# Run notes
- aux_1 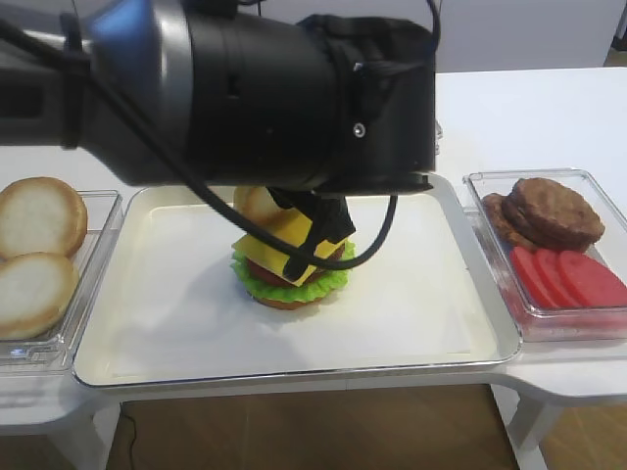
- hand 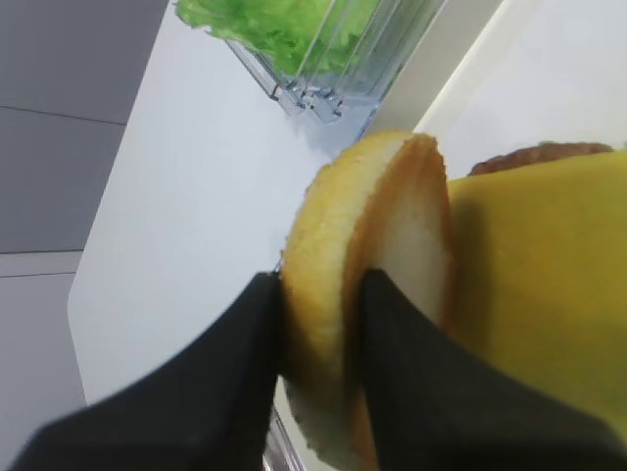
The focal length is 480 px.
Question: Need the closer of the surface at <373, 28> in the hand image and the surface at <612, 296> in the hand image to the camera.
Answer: Of the surface at <373, 28> in the hand image and the surface at <612, 296> in the hand image, the shallower in depth is the surface at <612, 296> in the hand image.

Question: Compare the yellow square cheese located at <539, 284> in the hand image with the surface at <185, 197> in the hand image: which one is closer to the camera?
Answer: Looking at the yellow square cheese located at <539, 284> in the hand image and the surface at <185, 197> in the hand image, the camera sits closer to the yellow square cheese located at <539, 284> in the hand image.

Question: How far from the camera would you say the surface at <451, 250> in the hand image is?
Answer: From the lens, the surface at <451, 250> in the hand image is about 165 millimetres away.

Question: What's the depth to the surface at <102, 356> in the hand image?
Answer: The distance between the lens and the surface at <102, 356> in the hand image is 610 millimetres.

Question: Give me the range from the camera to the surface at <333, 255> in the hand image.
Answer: The image puts the surface at <333, 255> in the hand image at a depth of 106 millimetres.

